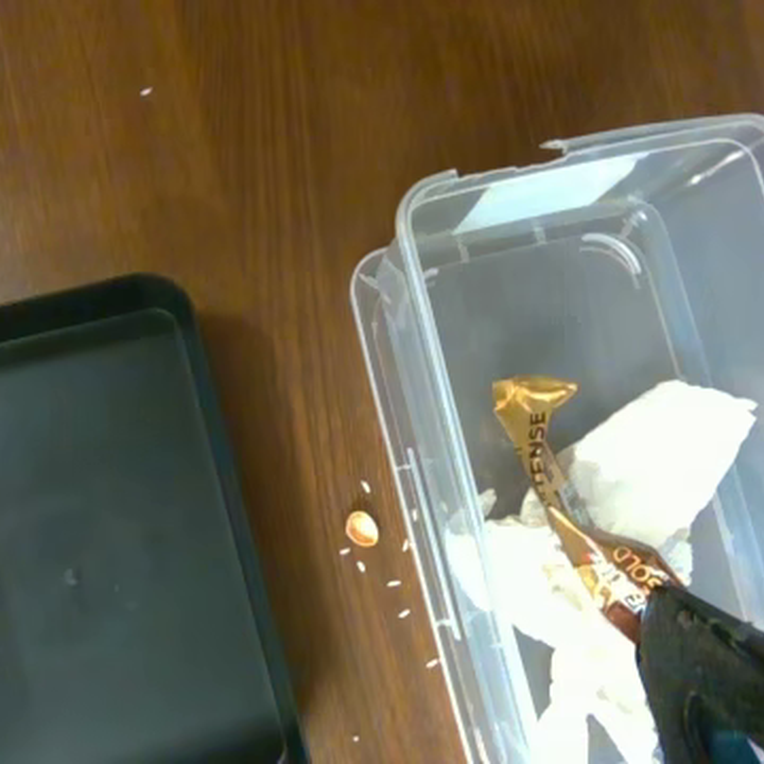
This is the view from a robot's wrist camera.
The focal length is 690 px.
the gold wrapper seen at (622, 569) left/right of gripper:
right
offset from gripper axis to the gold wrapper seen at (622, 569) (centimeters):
right by 15.2; down by 15.6
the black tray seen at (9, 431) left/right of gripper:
left
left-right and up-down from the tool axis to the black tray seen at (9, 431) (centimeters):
left by 15.5; down by 10.5
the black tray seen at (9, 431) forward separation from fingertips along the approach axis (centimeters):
23.5
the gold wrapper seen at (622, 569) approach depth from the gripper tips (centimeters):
19.1
